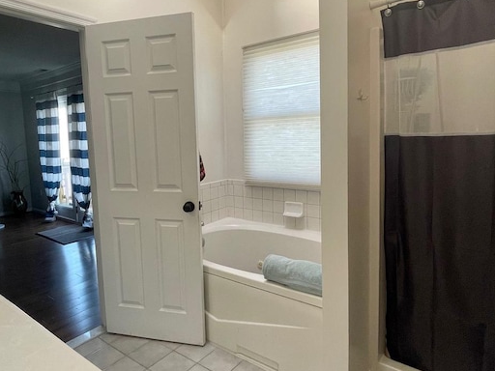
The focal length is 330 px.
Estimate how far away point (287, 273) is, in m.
1.775
